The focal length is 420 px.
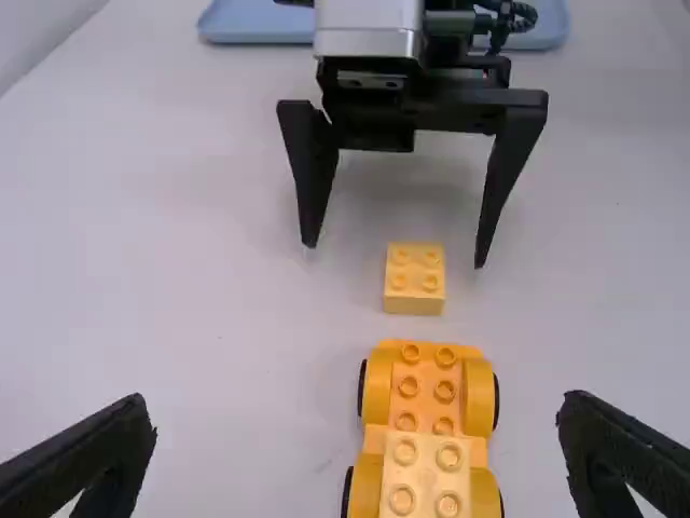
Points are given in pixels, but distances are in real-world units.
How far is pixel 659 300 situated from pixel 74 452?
0.888 feet

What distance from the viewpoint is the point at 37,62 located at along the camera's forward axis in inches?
18.12

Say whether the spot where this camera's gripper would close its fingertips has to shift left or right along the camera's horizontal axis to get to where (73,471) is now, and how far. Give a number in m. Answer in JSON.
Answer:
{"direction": "left", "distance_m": 0.047}

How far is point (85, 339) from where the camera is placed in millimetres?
237

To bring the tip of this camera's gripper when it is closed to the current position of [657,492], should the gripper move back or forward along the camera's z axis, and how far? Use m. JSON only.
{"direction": "back", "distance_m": 0.029}

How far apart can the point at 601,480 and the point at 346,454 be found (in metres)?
0.131

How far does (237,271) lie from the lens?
26.0 cm

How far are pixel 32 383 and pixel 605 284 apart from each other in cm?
32.1

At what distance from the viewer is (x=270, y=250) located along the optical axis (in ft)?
0.880

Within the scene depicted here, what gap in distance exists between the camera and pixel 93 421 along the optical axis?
7.7cm

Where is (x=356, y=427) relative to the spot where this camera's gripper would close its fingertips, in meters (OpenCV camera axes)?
(0.000, 0.044, 0.105)

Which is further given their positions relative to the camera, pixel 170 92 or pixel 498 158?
pixel 170 92

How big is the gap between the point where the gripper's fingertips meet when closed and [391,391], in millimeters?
97

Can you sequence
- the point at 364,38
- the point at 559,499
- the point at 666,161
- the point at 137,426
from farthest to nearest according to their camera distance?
1. the point at 666,161
2. the point at 559,499
3. the point at 364,38
4. the point at 137,426

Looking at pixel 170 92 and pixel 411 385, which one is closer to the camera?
pixel 411 385

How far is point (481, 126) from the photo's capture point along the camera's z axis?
224 millimetres

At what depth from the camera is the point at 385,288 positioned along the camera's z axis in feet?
0.739

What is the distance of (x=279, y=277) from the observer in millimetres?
255

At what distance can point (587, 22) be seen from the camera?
1.392 ft

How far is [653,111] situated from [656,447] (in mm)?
360

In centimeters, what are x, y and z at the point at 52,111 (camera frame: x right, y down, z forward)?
(-27.8, -13.9, 38.3)

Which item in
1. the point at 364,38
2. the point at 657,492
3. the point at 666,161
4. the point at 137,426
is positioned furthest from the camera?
the point at 666,161

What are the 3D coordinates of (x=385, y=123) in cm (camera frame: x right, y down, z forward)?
(1.8, -8.2, 24.7)

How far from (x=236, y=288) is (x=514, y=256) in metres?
0.169

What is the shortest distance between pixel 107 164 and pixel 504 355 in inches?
12.67

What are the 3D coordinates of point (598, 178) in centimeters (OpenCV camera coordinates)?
(17.0, -5.9, 29.1)
